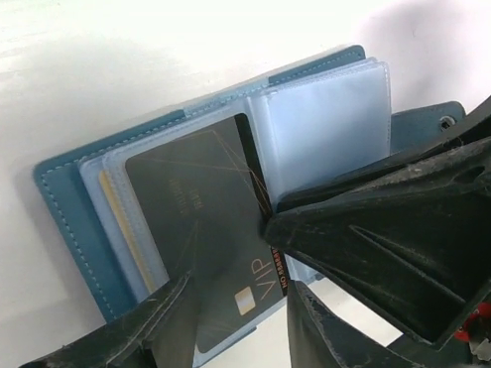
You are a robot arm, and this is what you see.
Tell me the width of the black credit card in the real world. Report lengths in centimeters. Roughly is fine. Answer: 5 cm.
